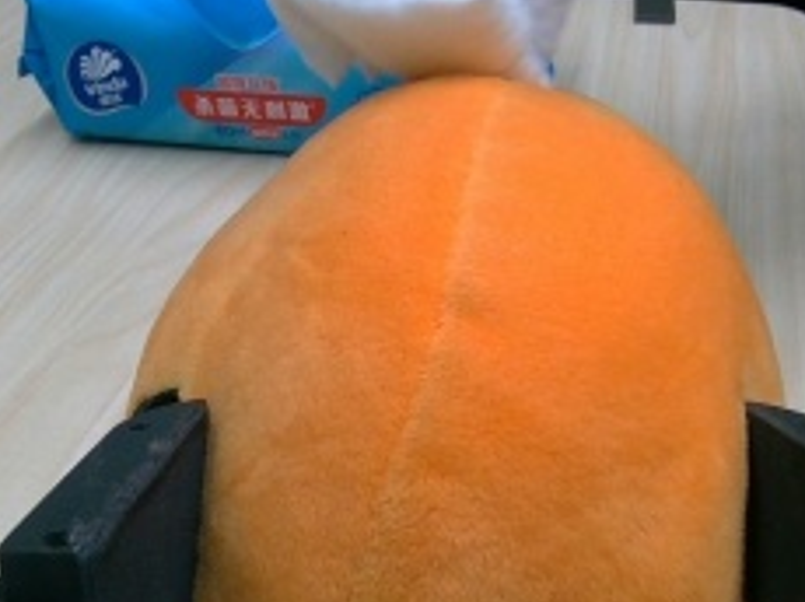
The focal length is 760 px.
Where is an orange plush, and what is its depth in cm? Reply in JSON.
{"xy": [460, 330], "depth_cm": 7.3}
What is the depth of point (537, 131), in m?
0.09
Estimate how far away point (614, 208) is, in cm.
8.5
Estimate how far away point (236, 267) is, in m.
0.09
